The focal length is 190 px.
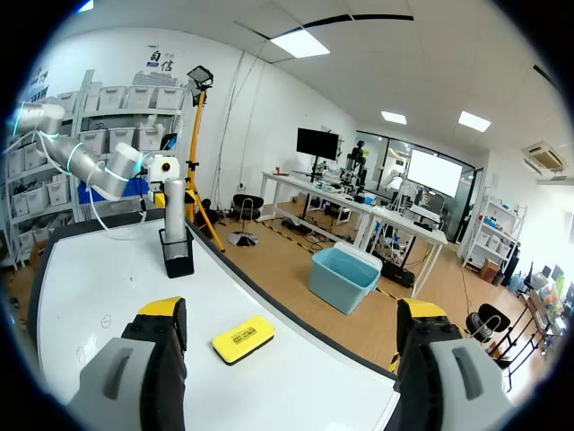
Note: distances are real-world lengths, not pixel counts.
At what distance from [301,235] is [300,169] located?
1.876 m

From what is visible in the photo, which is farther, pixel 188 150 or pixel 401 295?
pixel 188 150

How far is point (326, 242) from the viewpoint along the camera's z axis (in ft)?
8.446

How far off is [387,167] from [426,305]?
593.1cm

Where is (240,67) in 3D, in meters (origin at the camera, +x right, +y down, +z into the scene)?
(-0.773, -2.304, 2.106)

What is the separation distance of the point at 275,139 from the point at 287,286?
8.515ft

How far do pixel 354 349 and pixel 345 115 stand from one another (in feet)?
17.690

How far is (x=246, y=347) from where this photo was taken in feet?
0.803

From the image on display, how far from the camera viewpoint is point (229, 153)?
260.8cm

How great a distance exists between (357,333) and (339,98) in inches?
175.90

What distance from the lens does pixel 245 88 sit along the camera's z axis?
2.342m

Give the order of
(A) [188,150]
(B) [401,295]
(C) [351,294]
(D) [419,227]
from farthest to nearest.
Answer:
(A) [188,150]
(B) [401,295]
(D) [419,227]
(C) [351,294]

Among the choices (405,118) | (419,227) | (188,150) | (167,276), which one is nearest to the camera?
(167,276)

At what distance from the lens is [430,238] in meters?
1.282

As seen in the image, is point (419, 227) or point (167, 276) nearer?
point (167, 276)

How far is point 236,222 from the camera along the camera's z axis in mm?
2636

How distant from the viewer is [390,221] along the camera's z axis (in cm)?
154.5

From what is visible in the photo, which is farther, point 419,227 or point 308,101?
point 308,101

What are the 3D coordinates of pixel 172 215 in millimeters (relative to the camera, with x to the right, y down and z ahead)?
(-256, -8, 349)

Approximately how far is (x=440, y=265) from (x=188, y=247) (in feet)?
11.792

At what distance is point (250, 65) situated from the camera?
2202mm

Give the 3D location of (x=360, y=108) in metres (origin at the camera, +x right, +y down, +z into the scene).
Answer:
(1.700, -2.775, 3.897)

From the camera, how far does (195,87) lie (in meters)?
1.415
